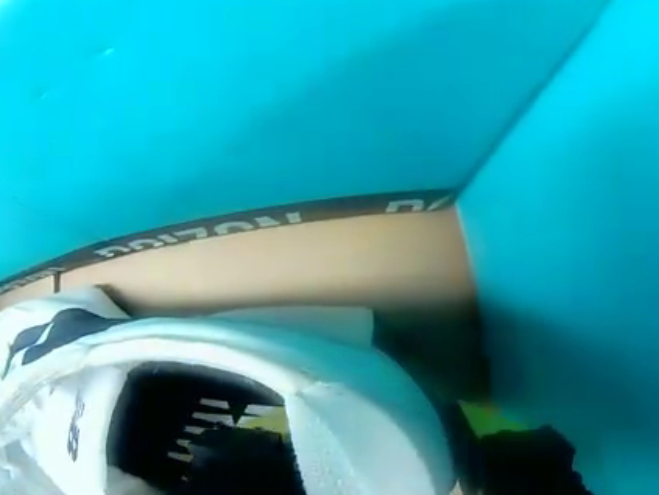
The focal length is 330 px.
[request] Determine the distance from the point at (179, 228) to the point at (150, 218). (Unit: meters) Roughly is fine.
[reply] Roughly 0.02 meters.
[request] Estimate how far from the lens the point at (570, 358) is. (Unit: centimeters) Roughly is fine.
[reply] Roughly 8 centimeters.
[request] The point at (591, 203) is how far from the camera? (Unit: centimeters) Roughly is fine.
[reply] Roughly 6 centimeters.
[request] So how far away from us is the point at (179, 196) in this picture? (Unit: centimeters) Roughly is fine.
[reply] Roughly 11 centimeters.
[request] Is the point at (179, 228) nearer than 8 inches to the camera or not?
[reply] Yes.
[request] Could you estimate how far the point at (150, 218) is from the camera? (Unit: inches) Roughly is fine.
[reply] Roughly 5 inches.
